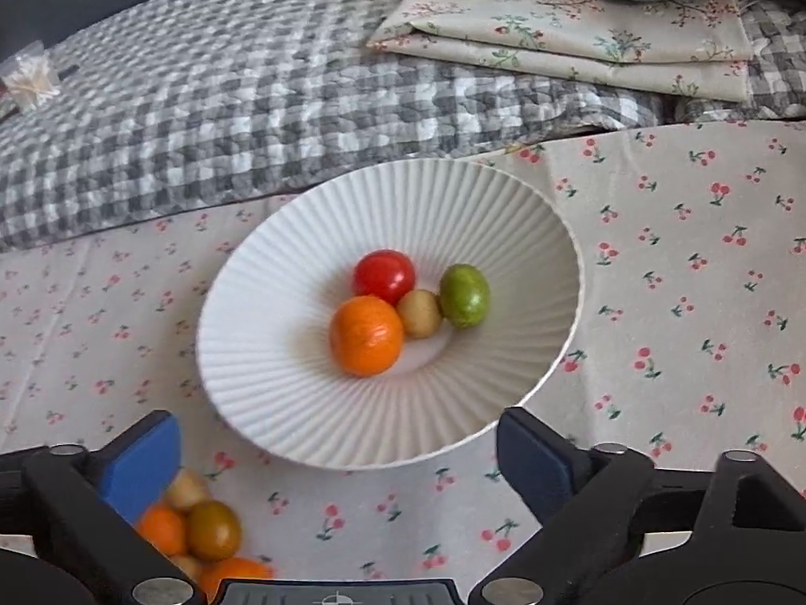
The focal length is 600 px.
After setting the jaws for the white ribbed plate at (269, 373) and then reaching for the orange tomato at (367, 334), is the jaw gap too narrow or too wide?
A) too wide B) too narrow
A
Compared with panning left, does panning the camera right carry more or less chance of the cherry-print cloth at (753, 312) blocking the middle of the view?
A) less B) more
B
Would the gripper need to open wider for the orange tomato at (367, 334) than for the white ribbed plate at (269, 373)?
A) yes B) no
B
